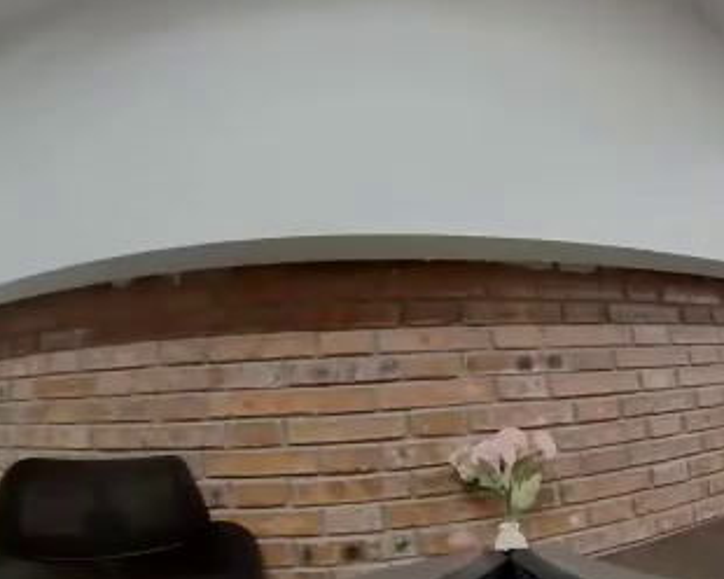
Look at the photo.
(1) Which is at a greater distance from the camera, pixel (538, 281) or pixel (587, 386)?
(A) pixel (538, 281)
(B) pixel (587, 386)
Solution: (A)
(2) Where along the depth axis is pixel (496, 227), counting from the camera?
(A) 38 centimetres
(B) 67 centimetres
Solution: (B)
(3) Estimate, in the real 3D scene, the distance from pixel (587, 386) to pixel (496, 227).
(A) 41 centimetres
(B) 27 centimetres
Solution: (A)
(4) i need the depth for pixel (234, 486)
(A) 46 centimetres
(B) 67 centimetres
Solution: (B)
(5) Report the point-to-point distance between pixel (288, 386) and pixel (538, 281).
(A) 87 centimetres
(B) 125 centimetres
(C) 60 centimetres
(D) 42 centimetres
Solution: (C)
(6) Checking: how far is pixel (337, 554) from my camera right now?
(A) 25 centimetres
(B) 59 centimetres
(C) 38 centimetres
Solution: (B)
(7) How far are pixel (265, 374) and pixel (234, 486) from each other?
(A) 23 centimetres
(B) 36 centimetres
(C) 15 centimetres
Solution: (A)
